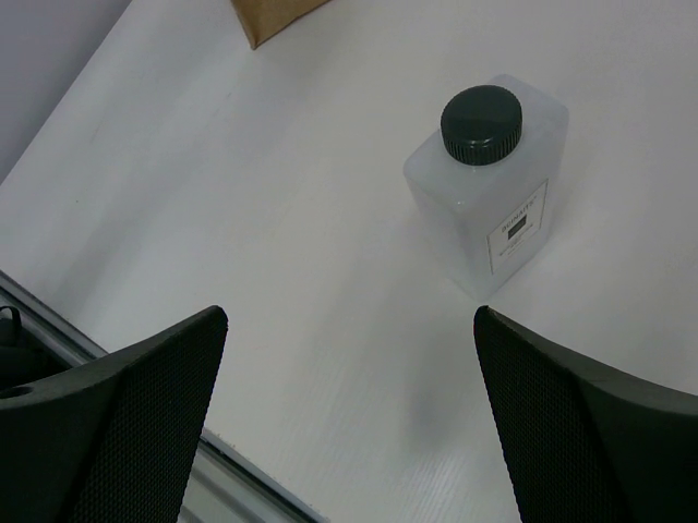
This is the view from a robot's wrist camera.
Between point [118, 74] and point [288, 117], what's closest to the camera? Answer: point [288, 117]
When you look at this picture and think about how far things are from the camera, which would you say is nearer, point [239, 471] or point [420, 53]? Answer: point [239, 471]
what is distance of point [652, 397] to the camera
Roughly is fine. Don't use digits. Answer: three inches
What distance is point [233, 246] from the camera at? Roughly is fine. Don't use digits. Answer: seventeen inches
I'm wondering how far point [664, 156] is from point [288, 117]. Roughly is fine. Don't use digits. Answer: fourteen inches
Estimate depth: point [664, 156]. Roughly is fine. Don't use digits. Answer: thirteen inches
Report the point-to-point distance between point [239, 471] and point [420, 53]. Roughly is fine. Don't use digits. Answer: seventeen inches
